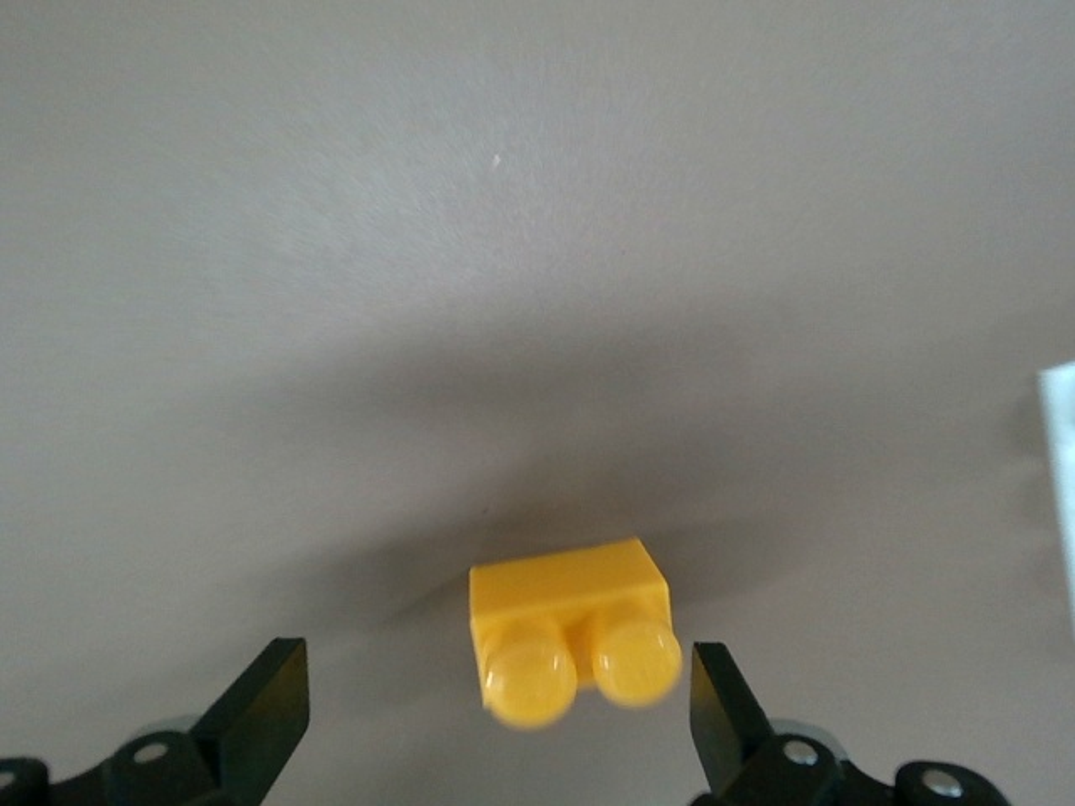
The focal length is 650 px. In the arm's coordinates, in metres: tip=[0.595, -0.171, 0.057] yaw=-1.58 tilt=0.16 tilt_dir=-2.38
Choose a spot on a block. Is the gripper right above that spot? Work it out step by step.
Block: pixel (565, 622)
Spot straight below the gripper: (492, 546)
Offset right in the image: about 0.020 m
Offset up in the image: about -0.010 m
Image right, in the arm's axes = (cos(yaw), sin(yaw)) = (cos(-1.58), sin(-1.58)) = (-0.009, -1.000)
Image up, in the arm's axes = (-sin(yaw), cos(yaw)) = (1.000, -0.009)
Move = offset right * image right + offset up * image up = 0.020 * (-0.009, -1.000) + (-0.010) * (1.000, -0.009) = (-0.010, -0.020) m
Goal = tip + move = (0.595, -0.171) + (-0.010, -0.020) = (0.585, -0.191) m
Distance to move = sqrt((-0.010)^2 + (-0.020)^2) = 0.022 m
Lined up (within 0.02 m)? 0.022 >= 0.02, so no
